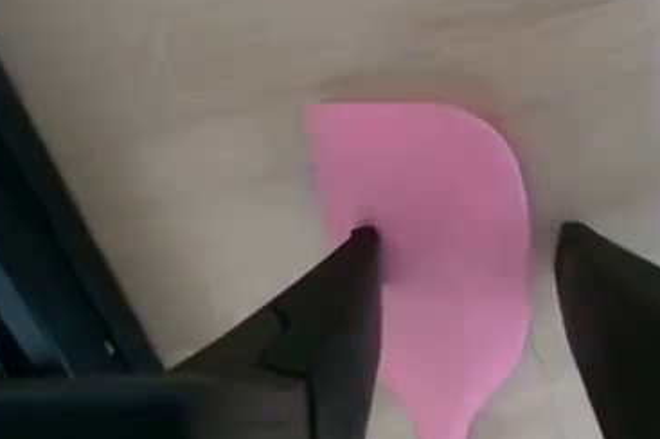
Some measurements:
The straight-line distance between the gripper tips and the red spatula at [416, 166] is 19mm.
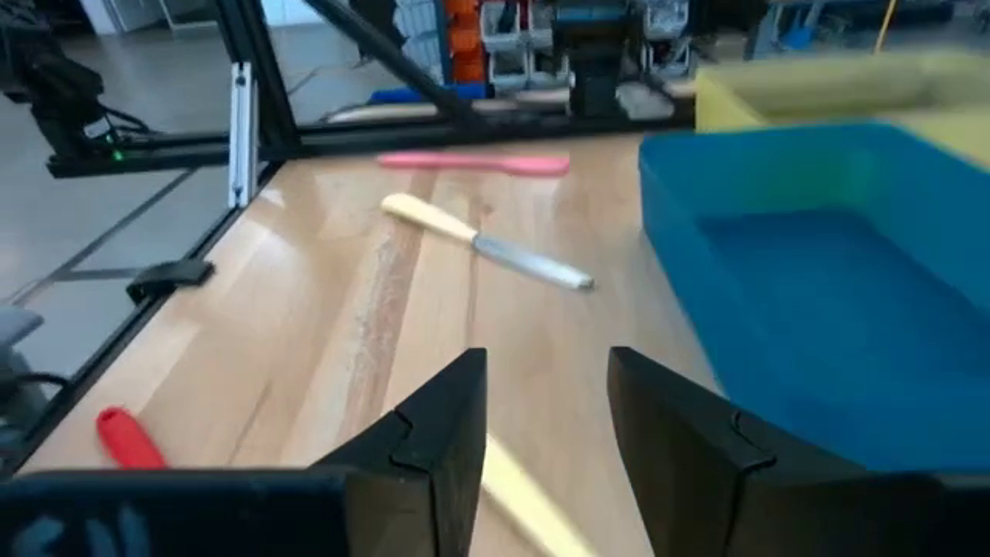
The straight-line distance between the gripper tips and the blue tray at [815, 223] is 358mm.
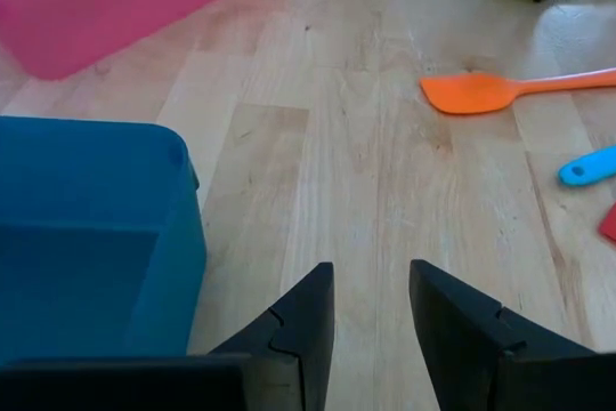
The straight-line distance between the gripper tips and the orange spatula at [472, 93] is 198mm.
